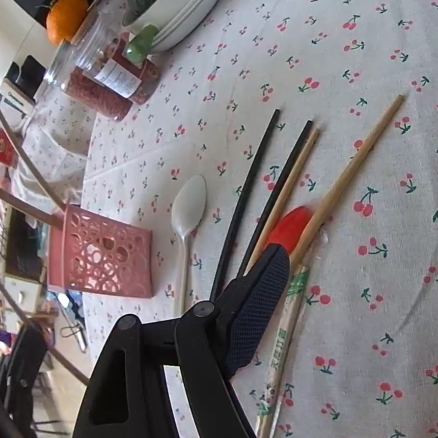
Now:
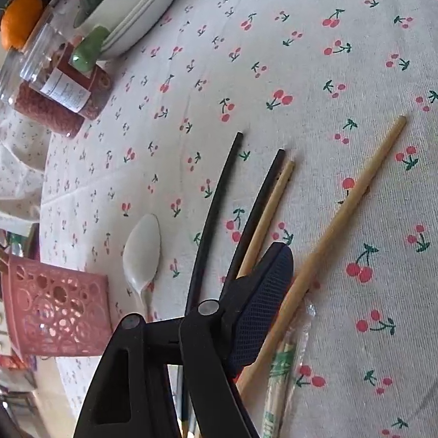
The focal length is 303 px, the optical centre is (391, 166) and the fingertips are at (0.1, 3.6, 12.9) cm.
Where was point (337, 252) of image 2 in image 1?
[347, 194]
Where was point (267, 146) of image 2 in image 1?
[299, 118]
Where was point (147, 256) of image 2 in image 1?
[192, 209]
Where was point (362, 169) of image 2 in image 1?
[369, 133]
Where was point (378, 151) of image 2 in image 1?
[381, 121]
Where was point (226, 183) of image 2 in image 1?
[265, 147]
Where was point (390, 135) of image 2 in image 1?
[391, 109]
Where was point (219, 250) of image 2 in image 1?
[256, 198]
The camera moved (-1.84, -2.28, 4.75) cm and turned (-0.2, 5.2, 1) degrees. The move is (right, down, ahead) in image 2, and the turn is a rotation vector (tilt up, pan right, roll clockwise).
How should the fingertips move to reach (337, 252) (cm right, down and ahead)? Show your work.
Match in image 1: (347, 194)
Lens distortion: small
Without the rotation = (347, 194) rotated by (0.2, -5.2, -1) degrees = (319, 194)
Shift in y = 194 - 252 = -58 px
Pixels from centre = 194 - 166 = 28 px
Depth = (focal length · move down - pixels from centre · move ahead) / shift = (303 · (-2.28) - 28 · 4.75) / (-58) = (-690.84 - 133) / (-58) = -823.84 / (-58) = 14.2 cm
Right of the camera ≈ -2.6 cm
Down from the camera ≈ 4.2 cm
From the fingertips = (right, down, depth) - fingertips = (-2.6, 4.2, 14.2) - (0.1, 3.6, 12.9) = (-2.7, 0.6, 1.3) cm
Would the fingertips close on that exact spot? maybe
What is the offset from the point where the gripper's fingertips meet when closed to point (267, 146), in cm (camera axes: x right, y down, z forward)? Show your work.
Match in image 1: (299, 118)
Lens distortion: small
Without the rotation = (299, 118) rotated by (0.2, -5.2, -1) degrees = (267, 117)
Shift in y = 117 - 146 = -29 px
Pixels from centre = 117 - 166 = -49 px
Depth = (focal length · move down - pixels from centre · move ahead) / shift = (303 · (-2.28) - (-49) · 4.75) / (-29) = (-690.84 - (-232.75)) / (-29) = -458.09 / (-29) = 15.8 cm
Right of the camera ≈ -6.8 cm
Down from the camera ≈ -1.1 cm
From the fingertips = (right, down, depth) - fingertips = (-6.8, -1.1, 15.8) - (0.1, 3.6, 12.9) = (-6.9, -4.7, 2.9) cm
Would the fingertips close on that exact spot? no
